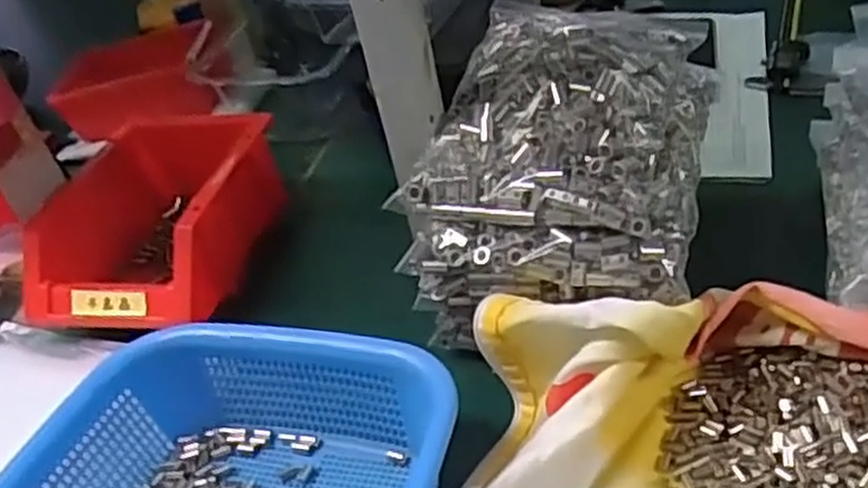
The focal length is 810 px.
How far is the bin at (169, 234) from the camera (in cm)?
59.8
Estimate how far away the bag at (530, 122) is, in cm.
49.9
